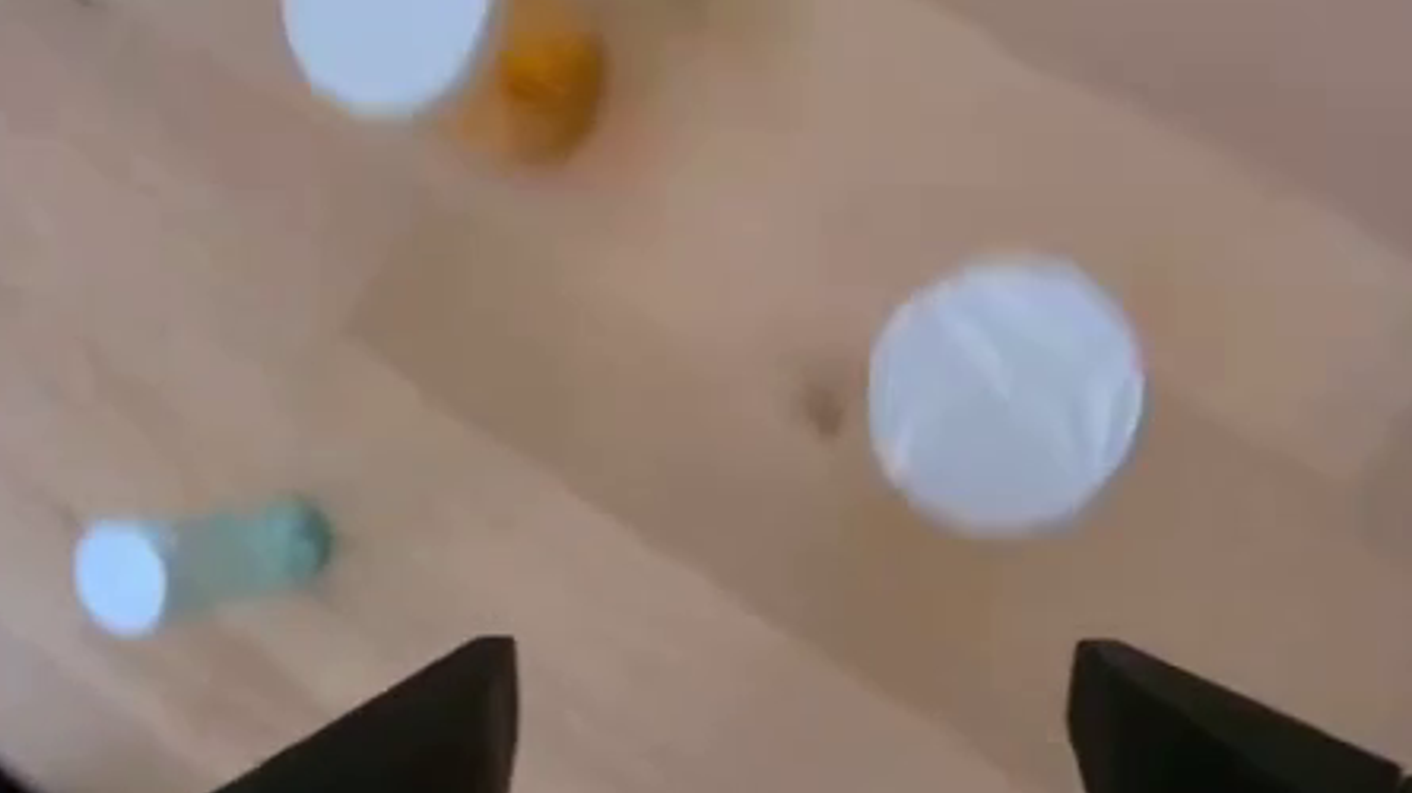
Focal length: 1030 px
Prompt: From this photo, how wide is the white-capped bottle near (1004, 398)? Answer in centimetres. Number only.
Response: 4.4

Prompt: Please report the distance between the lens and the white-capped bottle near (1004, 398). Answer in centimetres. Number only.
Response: 16.9

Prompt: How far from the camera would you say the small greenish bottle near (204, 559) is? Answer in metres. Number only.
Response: 0.242

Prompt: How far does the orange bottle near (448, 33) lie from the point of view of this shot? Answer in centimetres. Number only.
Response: 18.9

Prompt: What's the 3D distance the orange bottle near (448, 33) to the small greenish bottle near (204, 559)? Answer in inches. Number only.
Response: 5.3

